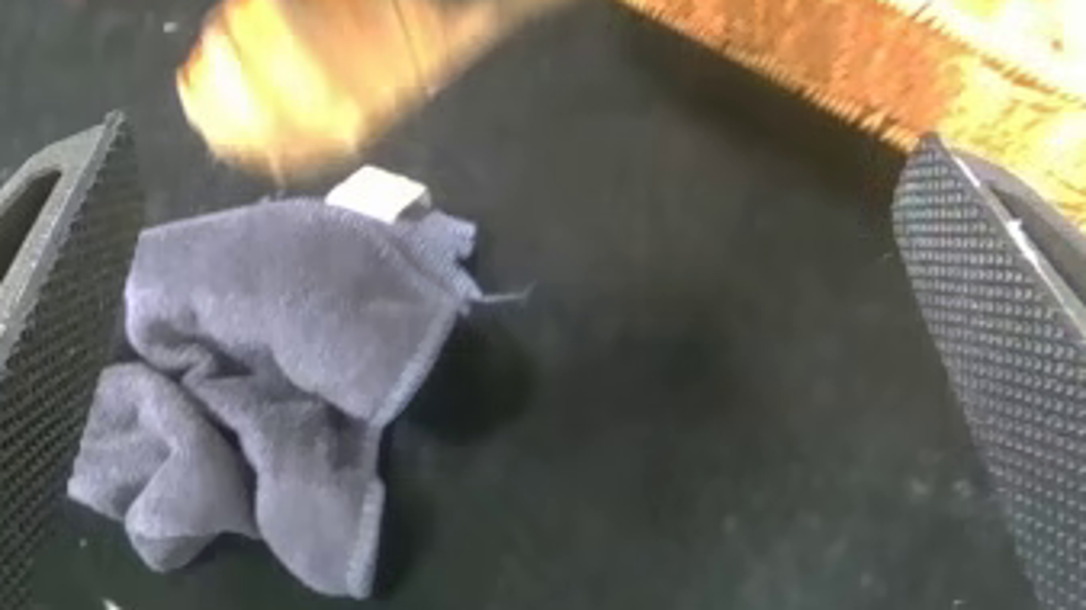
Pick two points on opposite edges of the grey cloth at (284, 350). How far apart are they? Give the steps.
Actual size ≈ 9.7 cm
Opposite edges: (233, 531), (326, 206)
Apparent size = √((326 − 233)² + (531 − 206)²) = 338 px
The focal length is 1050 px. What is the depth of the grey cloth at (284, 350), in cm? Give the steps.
Depth = focal length × actual size ÷ apparent size = 1050 × 9.7 ÷ 338 = 30.1 cm
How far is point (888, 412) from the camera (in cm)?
30.4
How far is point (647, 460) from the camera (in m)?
0.309
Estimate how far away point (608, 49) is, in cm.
38.6
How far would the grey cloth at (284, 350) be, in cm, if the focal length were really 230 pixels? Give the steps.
Depth = focal length × actual size ÷ apparent size = 230 × 9.7 ÷ 338 = 6.6 cm
